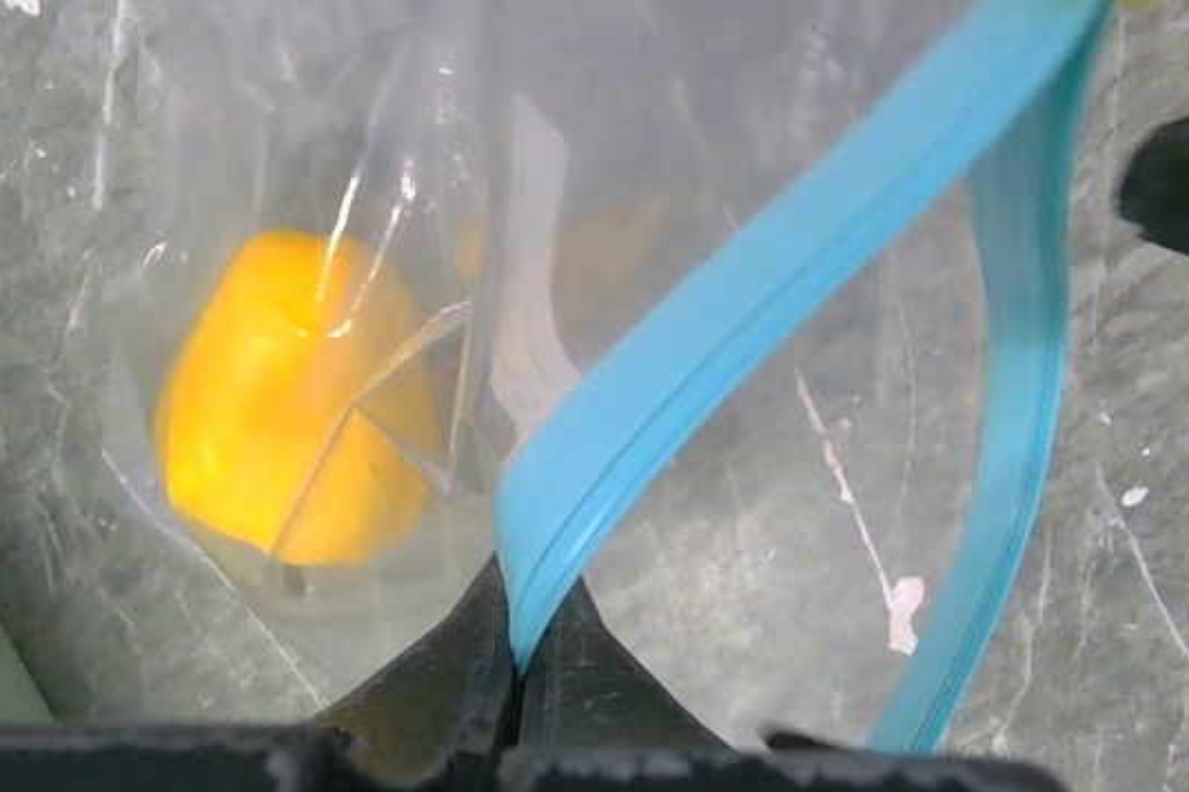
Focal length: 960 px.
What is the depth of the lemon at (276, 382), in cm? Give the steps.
Actual span ≈ 8.9 cm
Endpoints: (187, 344), (435, 452)
Span in pixels = √((435 − 187)² + (452 − 344)²) = 270 px
Distance from the camera = focal length × actual span ÷ span in pixels = 960 × 8.9 ÷ 270 = 31.6 cm
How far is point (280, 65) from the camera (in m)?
0.307
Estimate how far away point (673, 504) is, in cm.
33.1
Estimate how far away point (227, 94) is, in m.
0.312
